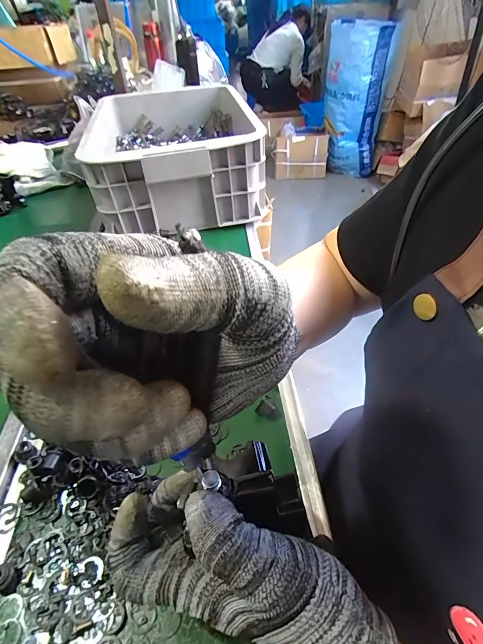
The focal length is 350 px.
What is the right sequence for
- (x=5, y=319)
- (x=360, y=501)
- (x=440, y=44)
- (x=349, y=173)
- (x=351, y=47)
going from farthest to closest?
(x=349, y=173) > (x=351, y=47) > (x=440, y=44) > (x=360, y=501) > (x=5, y=319)

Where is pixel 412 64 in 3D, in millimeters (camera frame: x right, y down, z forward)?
(669, -1006, 1383)

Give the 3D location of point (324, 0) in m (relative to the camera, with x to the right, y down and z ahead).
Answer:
(0.341, -1.330, 1.464)

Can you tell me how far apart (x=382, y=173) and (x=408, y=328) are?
1.882m

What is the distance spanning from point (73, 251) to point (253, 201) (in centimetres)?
53.4

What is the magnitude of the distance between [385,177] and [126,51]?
4.521 ft

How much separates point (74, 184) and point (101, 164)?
0.302 meters

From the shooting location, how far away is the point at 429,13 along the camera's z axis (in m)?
1.168

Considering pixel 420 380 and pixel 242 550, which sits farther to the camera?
pixel 420 380

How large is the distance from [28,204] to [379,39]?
136.0 cm

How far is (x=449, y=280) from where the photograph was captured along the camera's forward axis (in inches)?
7.68

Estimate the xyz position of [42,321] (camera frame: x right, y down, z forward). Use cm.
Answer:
(-4.8, 0.0, 8.5)

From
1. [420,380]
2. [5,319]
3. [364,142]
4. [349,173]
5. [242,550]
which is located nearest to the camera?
[5,319]

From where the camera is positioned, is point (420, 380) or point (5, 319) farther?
point (420, 380)

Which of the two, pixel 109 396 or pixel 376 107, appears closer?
pixel 109 396

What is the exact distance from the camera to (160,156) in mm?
492

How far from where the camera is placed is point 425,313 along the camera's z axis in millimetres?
202

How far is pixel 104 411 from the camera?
0.102 metres

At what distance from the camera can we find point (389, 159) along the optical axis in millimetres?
1770

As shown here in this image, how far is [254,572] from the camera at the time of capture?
14.9 cm

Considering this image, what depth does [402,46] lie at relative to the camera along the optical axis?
1.456 m

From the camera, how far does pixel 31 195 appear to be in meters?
0.676

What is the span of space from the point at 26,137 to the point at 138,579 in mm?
899
